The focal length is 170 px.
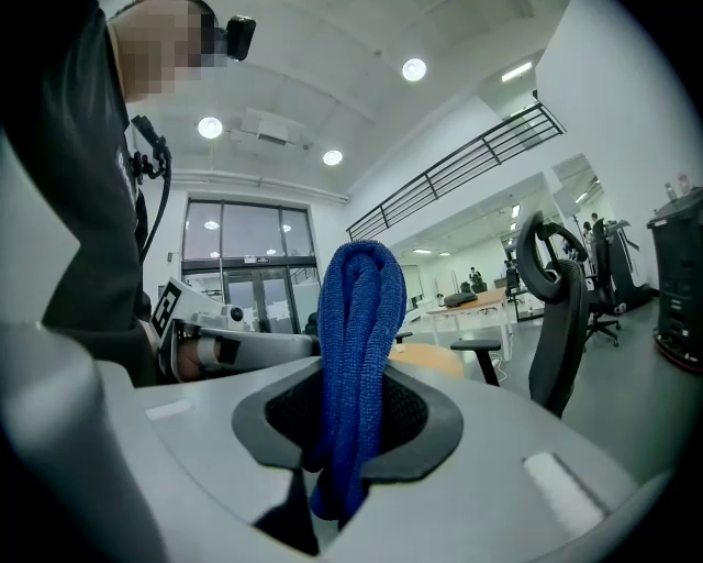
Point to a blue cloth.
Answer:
(359, 353)

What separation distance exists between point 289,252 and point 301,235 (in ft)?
2.331

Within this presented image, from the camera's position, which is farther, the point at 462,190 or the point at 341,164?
the point at 341,164

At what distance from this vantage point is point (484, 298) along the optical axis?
1808 mm

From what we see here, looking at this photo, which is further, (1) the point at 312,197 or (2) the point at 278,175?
(1) the point at 312,197

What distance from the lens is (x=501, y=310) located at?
1.448 meters

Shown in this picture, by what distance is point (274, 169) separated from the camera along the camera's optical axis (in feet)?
13.376

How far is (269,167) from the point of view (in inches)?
157.31

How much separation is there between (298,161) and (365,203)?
241.7 cm

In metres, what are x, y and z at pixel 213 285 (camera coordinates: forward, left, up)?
(3.170, 3.163, -0.258)

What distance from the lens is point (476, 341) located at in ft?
2.181

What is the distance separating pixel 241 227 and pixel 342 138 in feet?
11.870

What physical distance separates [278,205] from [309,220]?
1.073 meters

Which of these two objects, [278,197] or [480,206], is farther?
[278,197]

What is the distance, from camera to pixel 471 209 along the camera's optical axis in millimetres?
2927

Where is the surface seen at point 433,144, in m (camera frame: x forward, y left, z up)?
(3.225, -2.022, 3.193)

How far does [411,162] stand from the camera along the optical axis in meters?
3.739

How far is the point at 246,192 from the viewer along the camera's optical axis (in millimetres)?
3792
